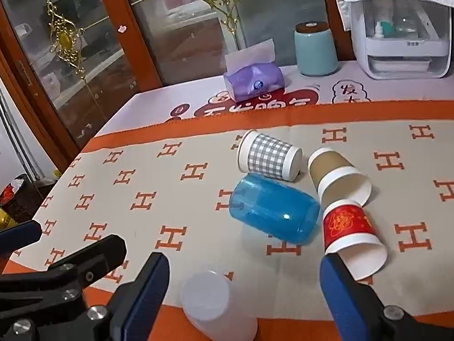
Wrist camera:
Someone ordered these by distance from the lens, farthest first: the white cup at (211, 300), then the purple tissue pack. Is that wrong or correct?
wrong

Which of the white cup or the purple tissue pack could a straight wire from the camera reach only using the longer length?
the purple tissue pack

